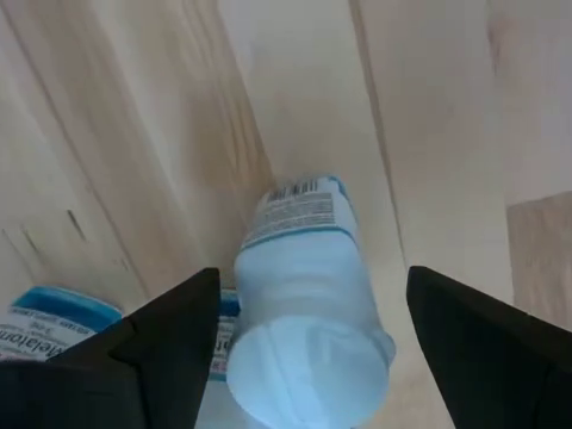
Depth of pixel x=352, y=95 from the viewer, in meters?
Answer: 0.145
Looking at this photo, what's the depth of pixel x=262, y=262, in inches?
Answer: 4.0
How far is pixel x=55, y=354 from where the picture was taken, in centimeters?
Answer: 15.2
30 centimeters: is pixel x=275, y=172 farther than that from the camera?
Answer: no
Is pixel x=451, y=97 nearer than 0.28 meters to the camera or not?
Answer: yes
